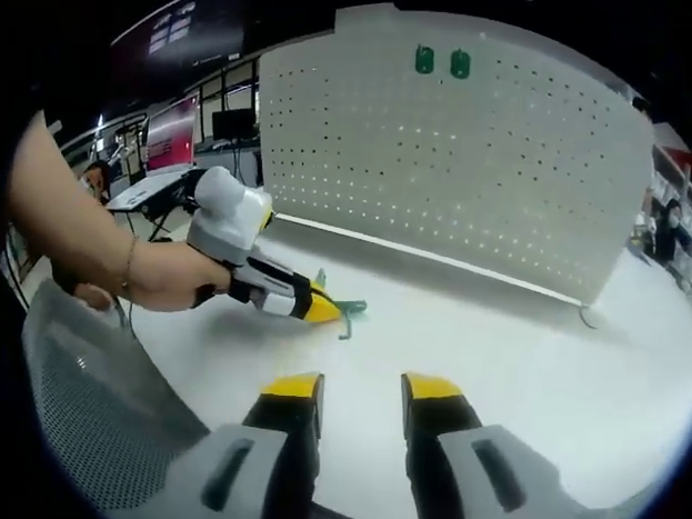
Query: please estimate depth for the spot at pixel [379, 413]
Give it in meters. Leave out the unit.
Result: 0.18
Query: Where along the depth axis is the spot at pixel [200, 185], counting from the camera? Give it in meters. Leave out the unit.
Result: 0.16
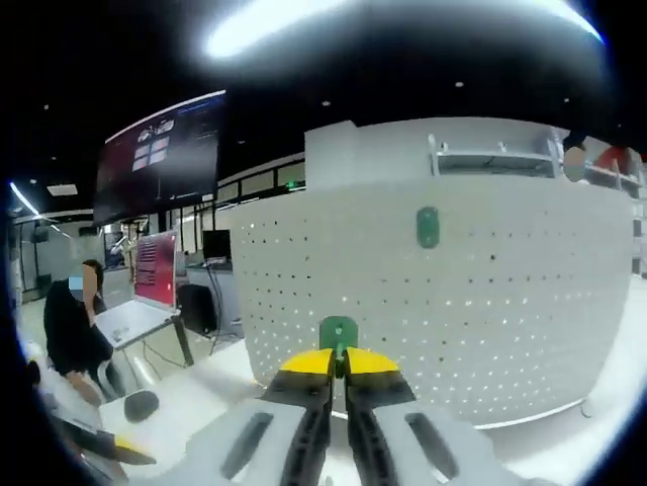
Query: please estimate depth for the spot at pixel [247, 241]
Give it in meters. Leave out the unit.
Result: 0.33
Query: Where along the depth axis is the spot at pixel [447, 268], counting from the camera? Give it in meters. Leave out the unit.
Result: 0.21
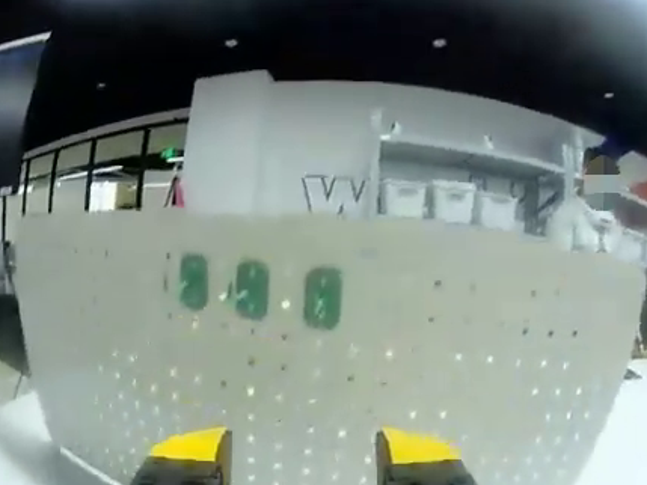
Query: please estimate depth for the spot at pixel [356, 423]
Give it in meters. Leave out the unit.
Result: 0.22
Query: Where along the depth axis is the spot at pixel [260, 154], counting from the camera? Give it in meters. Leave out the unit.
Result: 2.71
